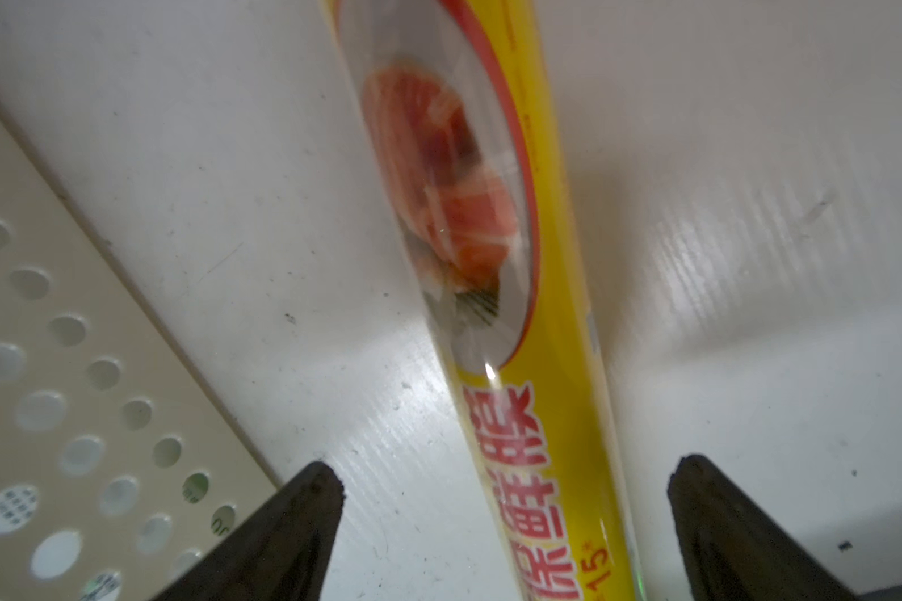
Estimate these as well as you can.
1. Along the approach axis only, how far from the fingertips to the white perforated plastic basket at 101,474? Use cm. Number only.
0.6
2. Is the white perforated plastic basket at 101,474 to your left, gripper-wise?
yes
